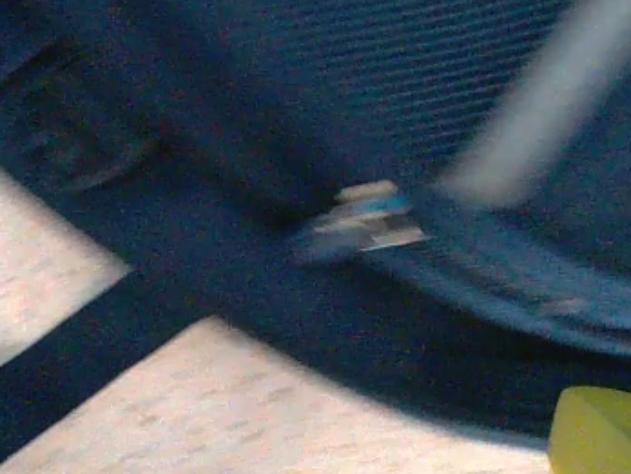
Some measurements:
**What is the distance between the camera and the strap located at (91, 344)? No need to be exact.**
It's 22 cm away.

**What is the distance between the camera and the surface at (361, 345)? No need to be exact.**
It's 17 cm away.

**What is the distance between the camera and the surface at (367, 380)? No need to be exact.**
It's 17 cm away.

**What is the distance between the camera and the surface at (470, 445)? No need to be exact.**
It's 23 cm away.

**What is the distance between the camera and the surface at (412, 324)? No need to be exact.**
It's 17 cm away.

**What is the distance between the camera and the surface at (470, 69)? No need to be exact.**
It's 13 cm away.

